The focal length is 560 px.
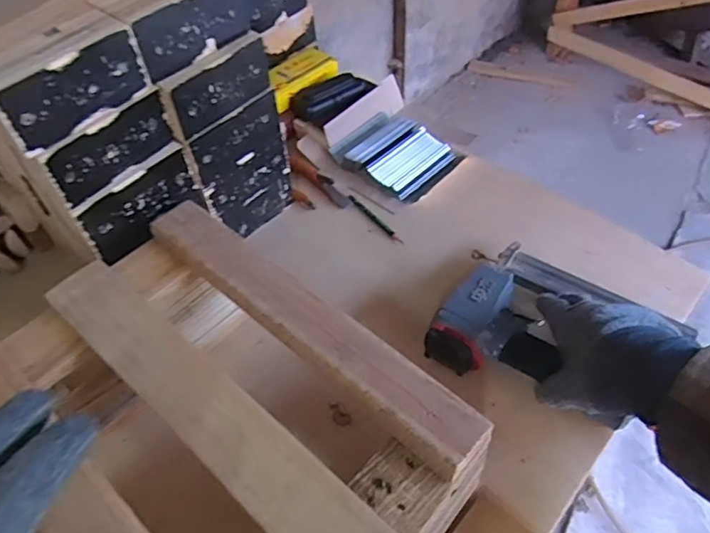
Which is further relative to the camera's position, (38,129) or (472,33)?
(472,33)

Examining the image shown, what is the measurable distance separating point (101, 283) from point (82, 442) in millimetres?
261

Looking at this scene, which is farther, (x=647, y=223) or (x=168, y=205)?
(x=647, y=223)

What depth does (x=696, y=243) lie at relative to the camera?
1.416 meters

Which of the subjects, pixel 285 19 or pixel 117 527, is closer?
pixel 117 527

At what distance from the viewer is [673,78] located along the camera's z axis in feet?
5.491

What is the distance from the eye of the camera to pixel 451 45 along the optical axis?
5.837ft

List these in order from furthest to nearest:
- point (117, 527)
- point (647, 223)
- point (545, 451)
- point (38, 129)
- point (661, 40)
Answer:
point (661, 40) > point (647, 223) > point (545, 451) > point (38, 129) > point (117, 527)

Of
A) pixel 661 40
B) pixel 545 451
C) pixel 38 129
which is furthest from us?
pixel 661 40

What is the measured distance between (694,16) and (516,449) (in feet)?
6.235

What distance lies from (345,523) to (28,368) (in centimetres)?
28.4

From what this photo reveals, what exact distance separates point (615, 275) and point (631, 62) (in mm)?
1369

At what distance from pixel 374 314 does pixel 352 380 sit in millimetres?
247

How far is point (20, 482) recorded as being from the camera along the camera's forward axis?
0.721 ft

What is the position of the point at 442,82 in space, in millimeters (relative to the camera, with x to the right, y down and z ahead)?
(294, -620, 1859)

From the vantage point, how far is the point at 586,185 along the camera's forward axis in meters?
1.610

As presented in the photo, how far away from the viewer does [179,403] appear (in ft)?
1.343

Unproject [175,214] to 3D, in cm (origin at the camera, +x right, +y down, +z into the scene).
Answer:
(-17.1, -5.0, 53.3)

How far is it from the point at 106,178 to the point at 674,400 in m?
0.489

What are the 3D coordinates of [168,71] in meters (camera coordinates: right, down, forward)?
(-0.167, -0.174, 0.497)

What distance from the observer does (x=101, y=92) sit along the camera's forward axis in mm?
460

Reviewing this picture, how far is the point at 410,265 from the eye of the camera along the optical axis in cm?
66.8

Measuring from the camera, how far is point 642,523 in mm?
1028
